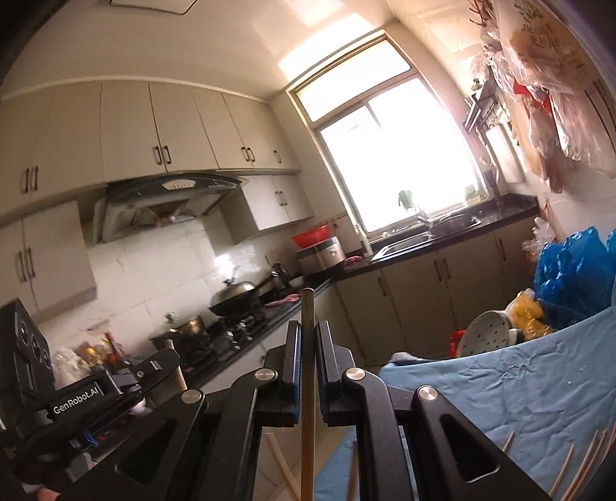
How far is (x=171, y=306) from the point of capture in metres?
1.235

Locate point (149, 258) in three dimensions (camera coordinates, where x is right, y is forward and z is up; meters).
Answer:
(-0.915, 1.188, 0.044)

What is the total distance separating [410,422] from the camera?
2.34 inches

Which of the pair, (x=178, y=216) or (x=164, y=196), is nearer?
(x=164, y=196)

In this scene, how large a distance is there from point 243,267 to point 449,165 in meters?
1.806

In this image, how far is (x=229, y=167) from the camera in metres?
1.374

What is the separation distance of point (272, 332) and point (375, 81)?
2123 millimetres

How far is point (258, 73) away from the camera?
152.0cm

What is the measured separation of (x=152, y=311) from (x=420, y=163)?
84.42 inches

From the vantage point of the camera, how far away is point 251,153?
1.581 m

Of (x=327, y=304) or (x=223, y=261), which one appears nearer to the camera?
(x=327, y=304)

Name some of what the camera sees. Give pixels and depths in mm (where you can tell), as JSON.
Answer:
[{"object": "white perforated dish", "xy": [486, 331], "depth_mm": 613}, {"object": "blue cloth", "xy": [500, 385]}]

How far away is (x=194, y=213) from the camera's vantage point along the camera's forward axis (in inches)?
56.92

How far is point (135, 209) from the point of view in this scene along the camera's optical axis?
2.920 ft

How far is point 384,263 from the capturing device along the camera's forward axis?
138.1 centimetres

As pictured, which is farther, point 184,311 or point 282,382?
point 184,311

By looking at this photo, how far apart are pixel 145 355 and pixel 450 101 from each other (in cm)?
263.2

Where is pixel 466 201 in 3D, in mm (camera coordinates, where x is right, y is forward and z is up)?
(1245, 1451, 494)
